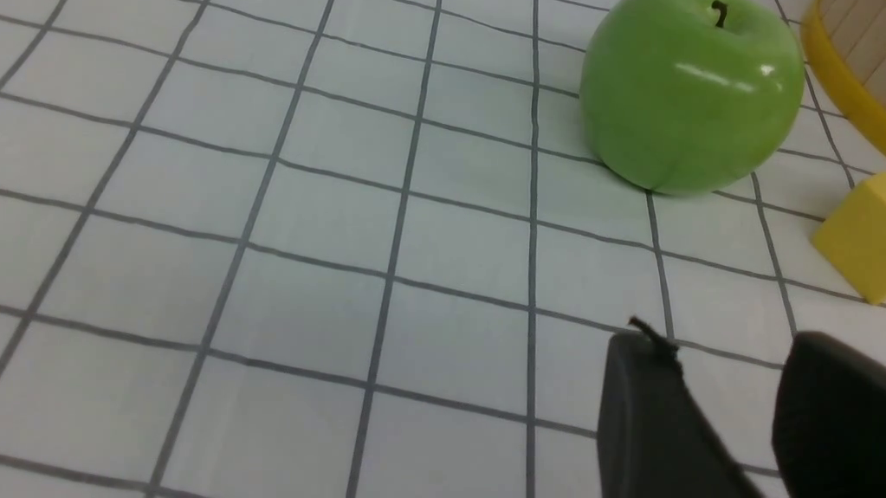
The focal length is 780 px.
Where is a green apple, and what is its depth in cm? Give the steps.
Pixel: (694, 59)
Edge pixels: (591, 39), (783, 140)
Size in the image = sqrt((783 - 591)**2 + (140 - 39)**2) = 217 px
Real size ~ 8.0 cm
Distance = focal length * real size / size in the image = 780 * 8.0 / 217 = 28.8 cm
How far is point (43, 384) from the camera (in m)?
0.205
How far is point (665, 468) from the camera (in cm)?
8.5
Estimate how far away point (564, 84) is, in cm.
35.8
